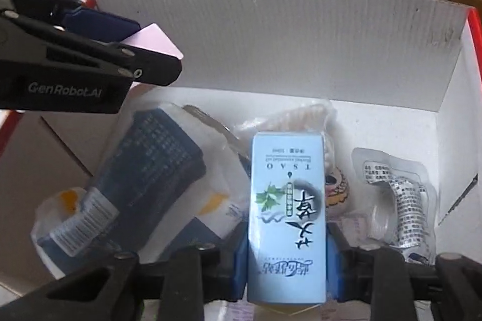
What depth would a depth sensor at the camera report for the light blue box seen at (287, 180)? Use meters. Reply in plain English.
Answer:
The light blue box seen at (287, 180) sits about 0.136m away.
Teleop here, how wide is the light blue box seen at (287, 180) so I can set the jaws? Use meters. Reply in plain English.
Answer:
Maybe 0.027m.
